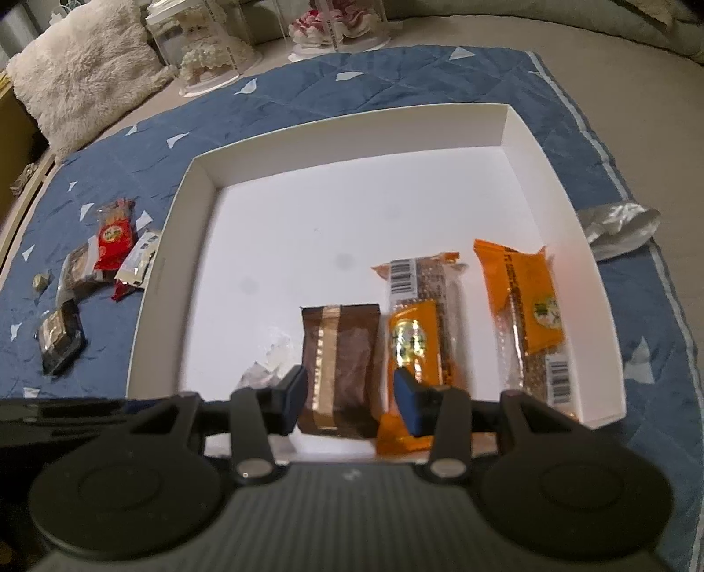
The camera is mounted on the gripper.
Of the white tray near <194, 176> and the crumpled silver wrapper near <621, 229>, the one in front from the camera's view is the crumpled silver wrapper.
